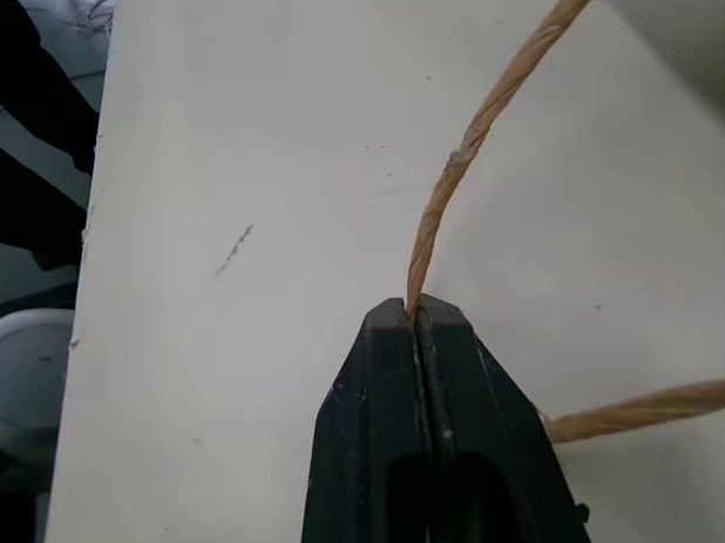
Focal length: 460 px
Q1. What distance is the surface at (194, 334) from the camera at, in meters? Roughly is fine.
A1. Roughly 0.11 meters

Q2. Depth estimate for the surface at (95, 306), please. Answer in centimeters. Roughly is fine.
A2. Roughly 12 centimeters

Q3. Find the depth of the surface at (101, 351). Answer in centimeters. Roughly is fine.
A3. Roughly 11 centimeters

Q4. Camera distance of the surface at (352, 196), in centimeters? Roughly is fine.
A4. Roughly 12 centimeters

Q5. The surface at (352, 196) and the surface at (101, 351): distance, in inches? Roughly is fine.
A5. Roughly 3 inches

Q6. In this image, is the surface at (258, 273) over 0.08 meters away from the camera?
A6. Yes

